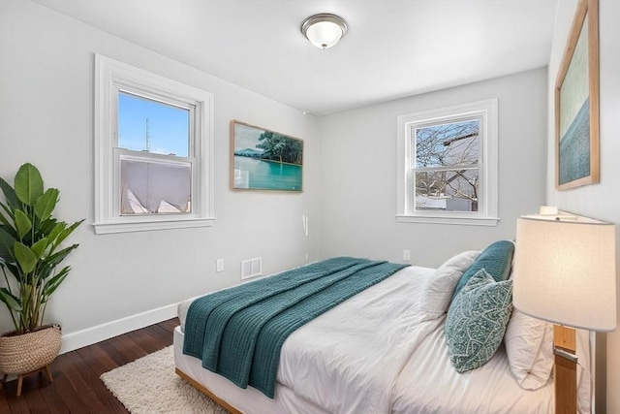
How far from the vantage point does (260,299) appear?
1.74 m

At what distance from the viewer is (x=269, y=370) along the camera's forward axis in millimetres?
1360

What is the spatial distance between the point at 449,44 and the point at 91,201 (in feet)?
10.7

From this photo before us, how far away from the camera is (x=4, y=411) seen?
65.1 inches

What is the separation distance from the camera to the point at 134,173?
2717mm

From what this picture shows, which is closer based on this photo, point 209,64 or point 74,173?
point 74,173

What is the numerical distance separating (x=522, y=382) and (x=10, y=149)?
3.08 m

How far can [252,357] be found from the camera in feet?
4.66

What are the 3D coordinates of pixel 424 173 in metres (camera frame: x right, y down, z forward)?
(1.49, -0.44, 3.86)

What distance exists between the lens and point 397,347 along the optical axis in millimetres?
1277

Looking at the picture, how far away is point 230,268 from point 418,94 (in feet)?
10.3

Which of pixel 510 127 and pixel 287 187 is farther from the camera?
pixel 287 187

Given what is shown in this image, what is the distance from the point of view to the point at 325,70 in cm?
310

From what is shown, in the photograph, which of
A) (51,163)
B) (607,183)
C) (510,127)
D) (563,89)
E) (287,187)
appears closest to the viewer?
(607,183)

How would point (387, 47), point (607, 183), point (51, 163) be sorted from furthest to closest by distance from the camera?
point (387, 47)
point (51, 163)
point (607, 183)

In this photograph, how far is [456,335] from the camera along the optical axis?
1199 millimetres

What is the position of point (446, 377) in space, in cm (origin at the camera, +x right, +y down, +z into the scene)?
(50, 63, 110)

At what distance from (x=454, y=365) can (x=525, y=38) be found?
2.77m

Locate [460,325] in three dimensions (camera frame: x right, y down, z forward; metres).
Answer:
(0.61, 0.48, 1.20)

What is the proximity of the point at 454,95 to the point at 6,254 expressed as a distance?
429 cm

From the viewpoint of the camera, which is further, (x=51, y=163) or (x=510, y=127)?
(x=510, y=127)

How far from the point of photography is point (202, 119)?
317 centimetres

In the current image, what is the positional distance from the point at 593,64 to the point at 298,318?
5.23 feet
